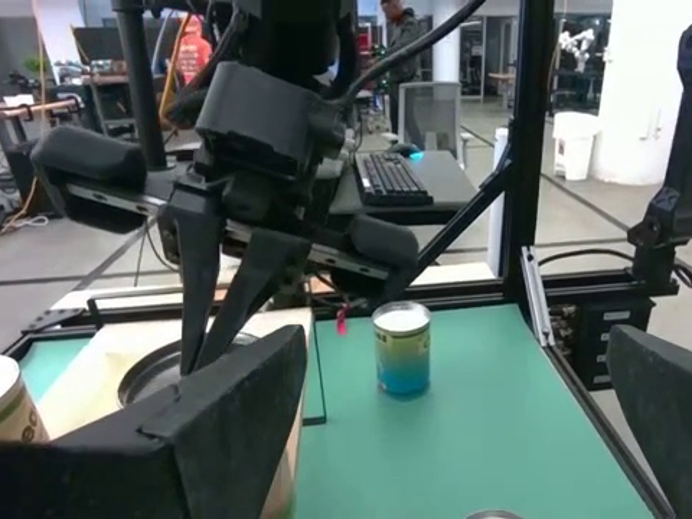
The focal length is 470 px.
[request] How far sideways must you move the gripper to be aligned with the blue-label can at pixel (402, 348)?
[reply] Left: 2.7 cm.
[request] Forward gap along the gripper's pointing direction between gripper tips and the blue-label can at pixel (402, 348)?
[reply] 36.9 cm.
